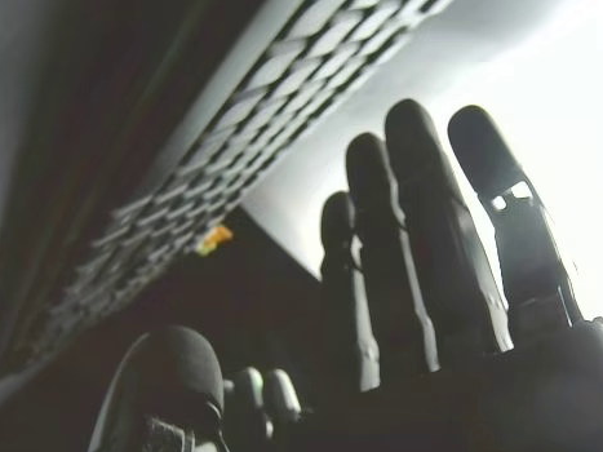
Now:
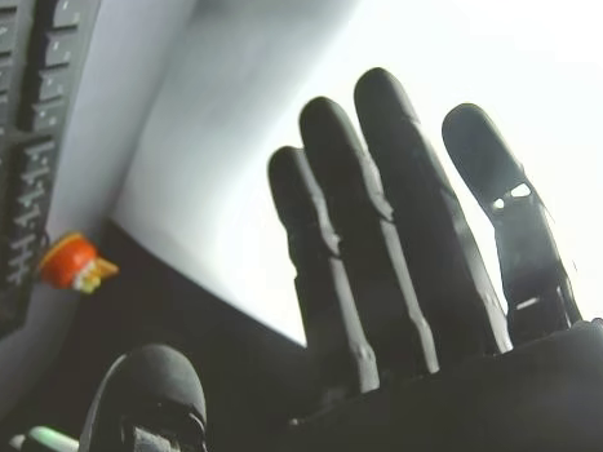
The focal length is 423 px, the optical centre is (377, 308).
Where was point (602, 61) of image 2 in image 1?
out of view
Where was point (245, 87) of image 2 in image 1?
[400, 88]
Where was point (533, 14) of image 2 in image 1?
out of view
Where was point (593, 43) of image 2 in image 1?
out of view
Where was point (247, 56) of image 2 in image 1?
[413, 61]
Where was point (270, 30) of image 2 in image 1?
[443, 41]
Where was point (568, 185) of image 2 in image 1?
out of view
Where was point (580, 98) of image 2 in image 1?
out of view
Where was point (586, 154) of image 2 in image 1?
out of view
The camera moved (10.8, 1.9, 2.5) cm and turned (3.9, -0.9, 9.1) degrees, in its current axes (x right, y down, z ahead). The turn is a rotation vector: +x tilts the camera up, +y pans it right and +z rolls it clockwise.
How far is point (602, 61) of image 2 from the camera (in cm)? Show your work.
Same point in image 1: out of view, so can't triangulate
Depth by eye ≈ 33.2 cm
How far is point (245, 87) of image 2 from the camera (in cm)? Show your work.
Same point in image 1: (400, 88)
Lens distortion: small
With the camera's turn undone = (400, 88) rotated by (-3.9, 0.9, -9.1) degrees = (374, 122)
Parallax in x = 374 − 245 = 129 px
Pixels from centre = 374 − 377 = -3 px
Depth = (focal length × move right − pixels from centre × move ahead) / parallax = (423 × 10.8 − (-3) × 2.5) / 129 = (4568.4 − (-7.5)) / 129 = 4575.9 / 129 = 35.5 cm
